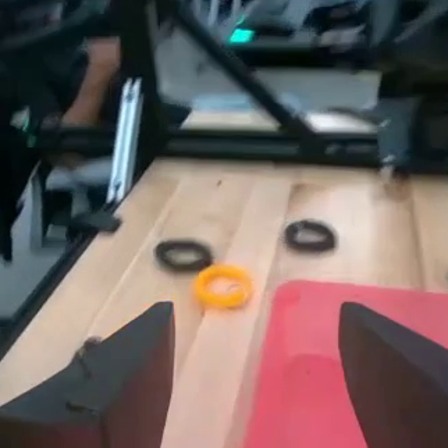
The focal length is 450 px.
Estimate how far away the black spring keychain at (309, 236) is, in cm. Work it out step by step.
Actual size ~ 5.1 cm
Opposite edges: (284, 236), (336, 236)
Apparent size = 336 - 284 = 52 px
Depth = focal length * actual size / apparent size = 450 * 5.1 / 52 = 44.1 cm
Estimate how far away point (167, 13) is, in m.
0.516
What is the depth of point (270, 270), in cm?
42.5
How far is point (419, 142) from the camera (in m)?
0.535
